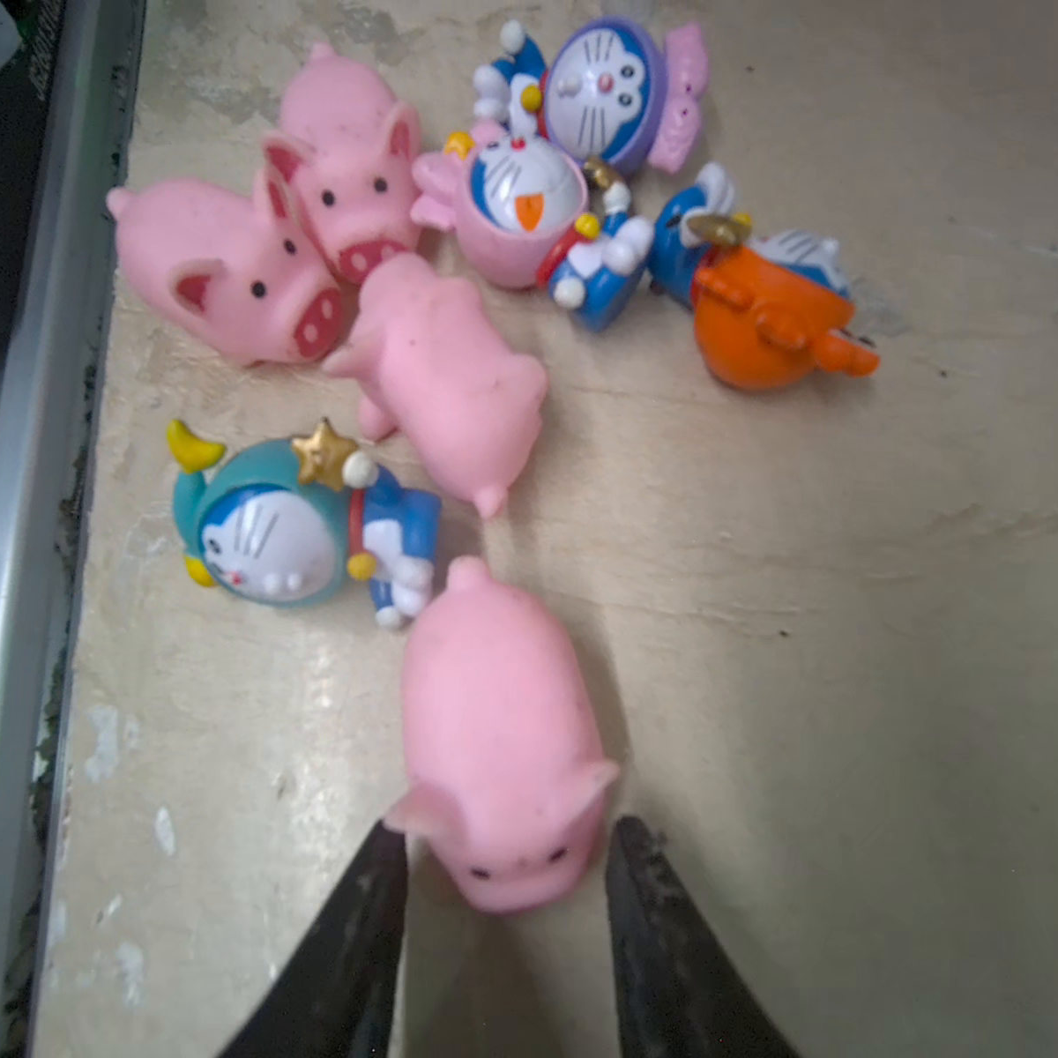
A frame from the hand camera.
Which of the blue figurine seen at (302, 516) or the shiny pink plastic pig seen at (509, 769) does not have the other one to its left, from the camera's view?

the blue figurine

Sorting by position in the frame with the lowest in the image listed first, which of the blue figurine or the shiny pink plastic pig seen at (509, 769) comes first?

the shiny pink plastic pig

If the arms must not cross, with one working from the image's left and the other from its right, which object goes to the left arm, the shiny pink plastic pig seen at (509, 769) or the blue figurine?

the blue figurine

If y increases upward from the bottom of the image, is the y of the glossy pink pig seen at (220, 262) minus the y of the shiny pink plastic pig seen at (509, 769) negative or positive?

positive

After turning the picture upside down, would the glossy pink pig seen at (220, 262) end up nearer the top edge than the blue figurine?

no

